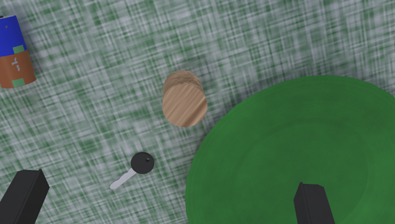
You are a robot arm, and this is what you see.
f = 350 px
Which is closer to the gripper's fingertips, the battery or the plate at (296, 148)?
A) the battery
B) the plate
A)
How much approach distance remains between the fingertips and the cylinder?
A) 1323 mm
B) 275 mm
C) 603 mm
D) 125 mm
D)
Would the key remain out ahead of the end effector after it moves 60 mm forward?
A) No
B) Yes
B)
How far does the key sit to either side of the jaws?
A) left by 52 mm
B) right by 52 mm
A)
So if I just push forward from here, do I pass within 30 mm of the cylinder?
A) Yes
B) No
B)
